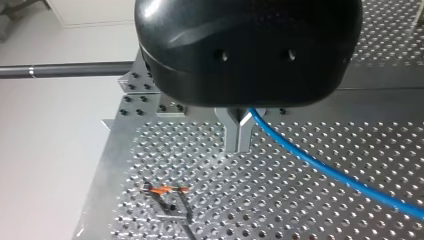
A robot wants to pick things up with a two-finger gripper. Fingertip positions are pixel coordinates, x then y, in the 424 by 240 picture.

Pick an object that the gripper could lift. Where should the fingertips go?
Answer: [[160, 221], [178, 185]]

